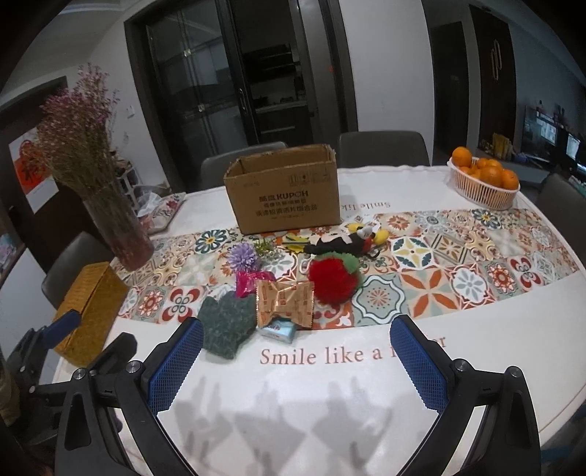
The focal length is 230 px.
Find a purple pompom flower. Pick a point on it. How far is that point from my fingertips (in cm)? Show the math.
Where the fingertips would meet: pixel (298, 314), depth ≈ 12.9 cm
Purple pompom flower: pixel (243, 258), depth ≈ 40.1 cm
Forward = object depth − fingertip depth = 40.1 − 12.9 = 27.2 cm
Right of the fingertips ≈ -9.8 cm
Down from the fingertips ≈ -2.5 cm
Distance = √(forward² + right² + down²) = √(27.2² + (-9.8)² + (-2.5)²) = 29.0 cm
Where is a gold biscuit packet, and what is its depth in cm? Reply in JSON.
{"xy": [277, 300], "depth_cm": 29.5}
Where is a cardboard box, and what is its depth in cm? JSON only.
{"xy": [285, 189], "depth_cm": 43.9}
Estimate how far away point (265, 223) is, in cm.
50.0
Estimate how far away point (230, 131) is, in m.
1.501
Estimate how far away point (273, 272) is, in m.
0.427
